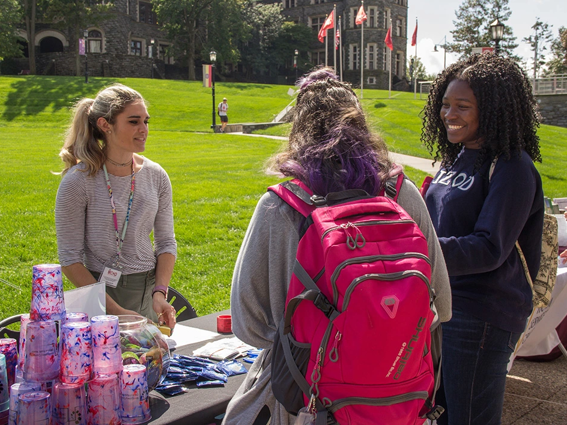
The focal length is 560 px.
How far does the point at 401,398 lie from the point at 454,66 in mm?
1798

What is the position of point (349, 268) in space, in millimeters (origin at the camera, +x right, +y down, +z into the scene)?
(173, 145, 1465)

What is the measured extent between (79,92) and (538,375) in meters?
35.7

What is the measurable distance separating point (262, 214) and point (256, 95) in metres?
40.2

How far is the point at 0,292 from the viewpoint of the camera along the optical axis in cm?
593

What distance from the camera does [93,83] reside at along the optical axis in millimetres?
38647

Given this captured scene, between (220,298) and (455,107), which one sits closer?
(455,107)

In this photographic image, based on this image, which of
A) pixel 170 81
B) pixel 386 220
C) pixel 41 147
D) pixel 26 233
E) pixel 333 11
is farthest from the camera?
pixel 170 81

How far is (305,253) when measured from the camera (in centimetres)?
156

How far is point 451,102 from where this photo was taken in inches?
104

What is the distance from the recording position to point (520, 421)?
3941mm

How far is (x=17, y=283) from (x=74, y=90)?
32934 millimetres

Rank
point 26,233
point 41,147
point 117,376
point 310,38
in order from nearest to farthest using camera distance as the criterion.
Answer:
1. point 117,376
2. point 26,233
3. point 41,147
4. point 310,38

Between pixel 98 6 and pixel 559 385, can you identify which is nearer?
pixel 559 385

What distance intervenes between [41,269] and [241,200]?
361 inches

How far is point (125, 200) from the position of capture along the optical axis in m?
3.08

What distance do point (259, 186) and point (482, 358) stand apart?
10.2 metres

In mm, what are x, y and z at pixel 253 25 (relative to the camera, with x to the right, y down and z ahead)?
(-3060, -19265, 57959)

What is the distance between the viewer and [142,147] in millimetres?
3091

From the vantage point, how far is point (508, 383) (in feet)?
15.0

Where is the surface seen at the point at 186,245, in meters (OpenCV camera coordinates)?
(-1.40, 0.48, 8.11)

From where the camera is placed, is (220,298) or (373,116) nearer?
(373,116)

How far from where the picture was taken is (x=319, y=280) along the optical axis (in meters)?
1.55
